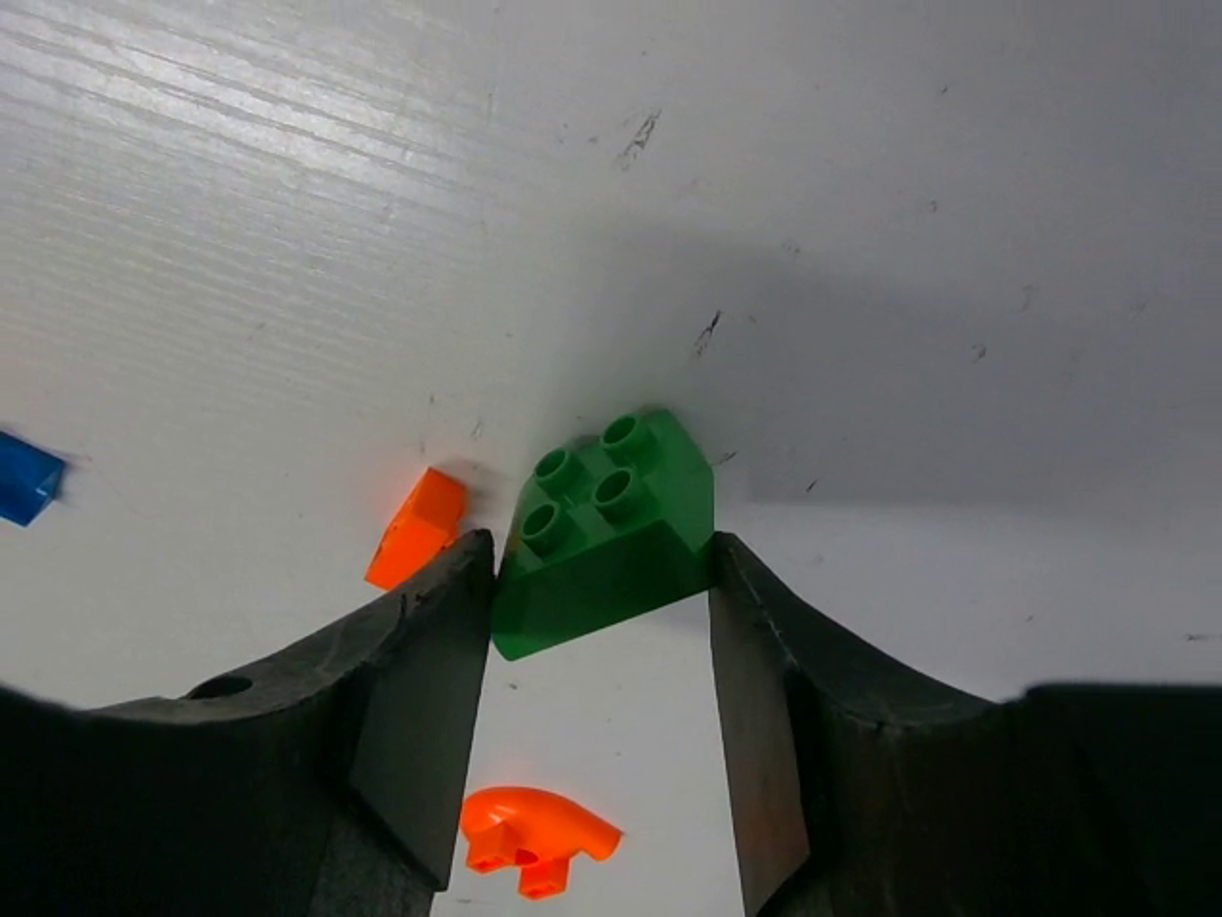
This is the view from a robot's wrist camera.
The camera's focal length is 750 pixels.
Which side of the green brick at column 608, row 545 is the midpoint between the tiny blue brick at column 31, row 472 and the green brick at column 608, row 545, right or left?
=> left
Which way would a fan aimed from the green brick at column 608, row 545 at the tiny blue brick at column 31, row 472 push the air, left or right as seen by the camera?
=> left
